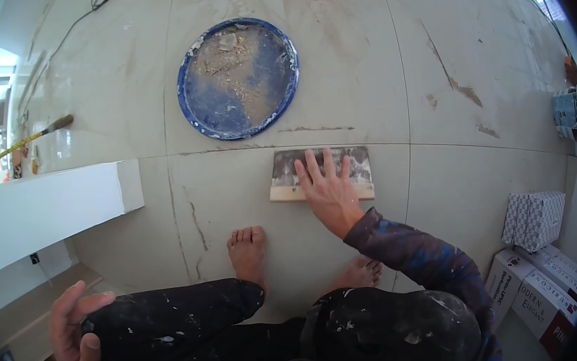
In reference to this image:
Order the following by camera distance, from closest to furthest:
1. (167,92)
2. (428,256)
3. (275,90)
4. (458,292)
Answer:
(458,292) < (428,256) < (275,90) < (167,92)

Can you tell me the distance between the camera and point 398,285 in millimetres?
478

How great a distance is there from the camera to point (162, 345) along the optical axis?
0.582 ft

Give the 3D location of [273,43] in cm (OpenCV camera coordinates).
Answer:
(-2.9, -30.7, 41.6)

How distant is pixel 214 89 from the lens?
0.457m

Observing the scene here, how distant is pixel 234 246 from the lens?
51.1 centimetres

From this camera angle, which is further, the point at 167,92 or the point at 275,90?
the point at 167,92

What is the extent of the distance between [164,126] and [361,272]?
0.630m

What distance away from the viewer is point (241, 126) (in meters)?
0.464

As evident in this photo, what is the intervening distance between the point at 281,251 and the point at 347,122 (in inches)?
13.07

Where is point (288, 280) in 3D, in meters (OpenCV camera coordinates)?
(0.003, 0.252, 0.506)

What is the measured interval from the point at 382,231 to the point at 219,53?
19.98 inches

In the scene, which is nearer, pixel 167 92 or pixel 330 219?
pixel 330 219

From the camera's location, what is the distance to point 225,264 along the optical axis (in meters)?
0.551

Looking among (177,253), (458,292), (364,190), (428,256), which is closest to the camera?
(458,292)

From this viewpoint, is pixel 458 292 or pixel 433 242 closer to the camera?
pixel 458 292

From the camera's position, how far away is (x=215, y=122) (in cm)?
47.2

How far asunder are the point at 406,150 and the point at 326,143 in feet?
0.578

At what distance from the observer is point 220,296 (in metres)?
0.350

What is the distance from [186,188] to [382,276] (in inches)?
21.72

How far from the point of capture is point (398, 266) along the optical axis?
0.303 m

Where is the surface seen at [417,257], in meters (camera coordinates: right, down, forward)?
(0.206, 0.121, 0.282)

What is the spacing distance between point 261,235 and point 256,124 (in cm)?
25.4
